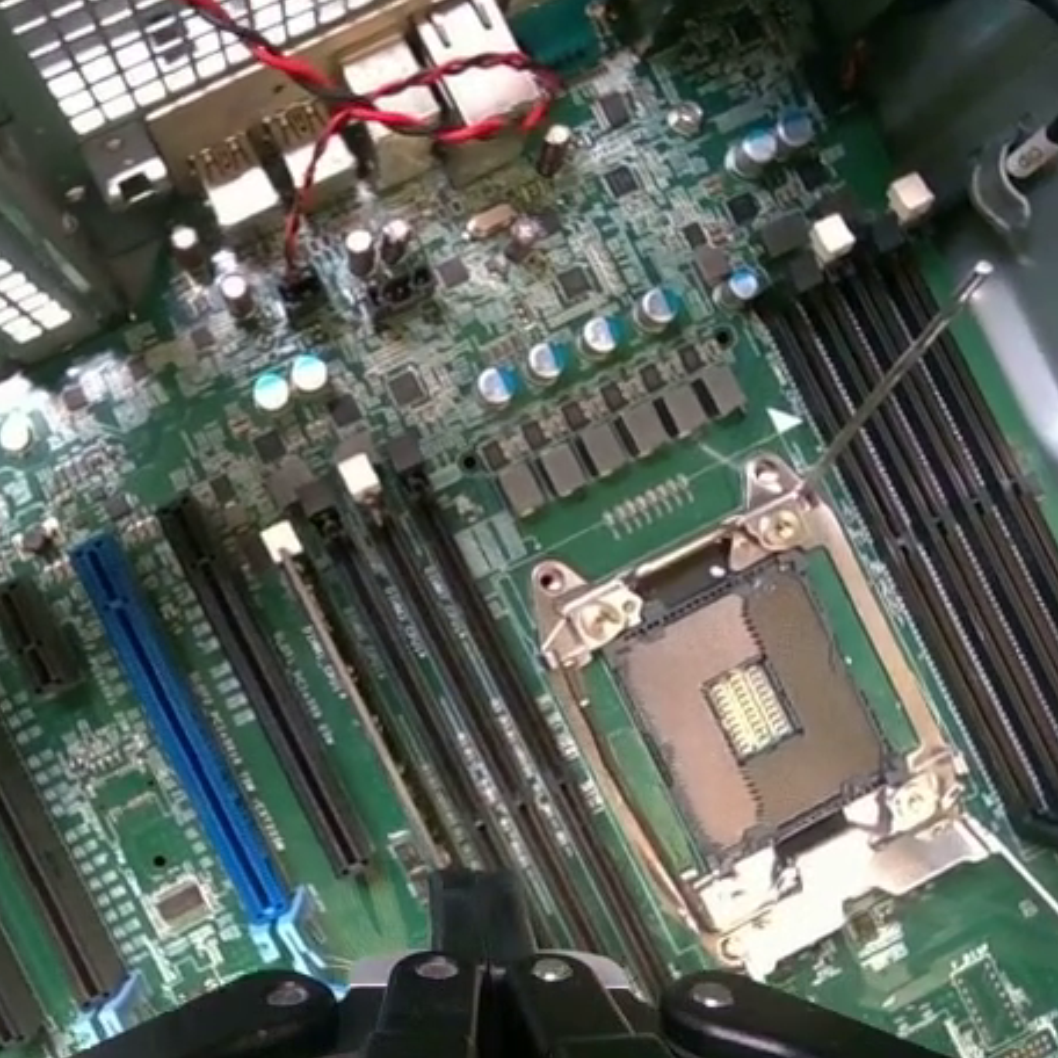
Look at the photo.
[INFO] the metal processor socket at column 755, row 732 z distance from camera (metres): 0.21
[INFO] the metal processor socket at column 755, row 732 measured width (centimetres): 8
